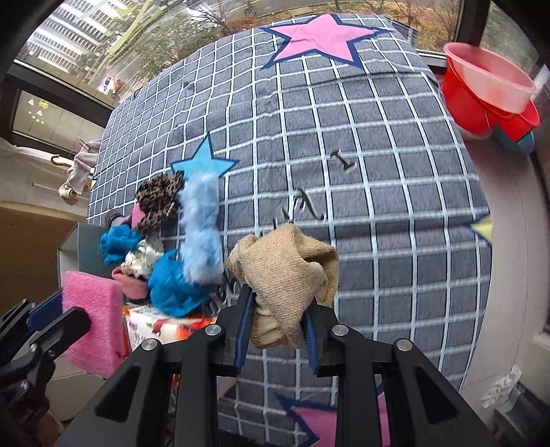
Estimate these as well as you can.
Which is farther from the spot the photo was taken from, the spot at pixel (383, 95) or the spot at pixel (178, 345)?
The spot at pixel (383, 95)
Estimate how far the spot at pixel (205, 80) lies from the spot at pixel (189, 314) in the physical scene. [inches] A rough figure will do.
16 inches
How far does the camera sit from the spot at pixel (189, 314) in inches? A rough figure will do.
10 inches
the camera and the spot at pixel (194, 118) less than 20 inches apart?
Yes
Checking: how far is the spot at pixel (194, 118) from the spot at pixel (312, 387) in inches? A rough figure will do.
17 inches
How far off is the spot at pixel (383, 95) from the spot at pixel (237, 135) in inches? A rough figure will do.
8 inches
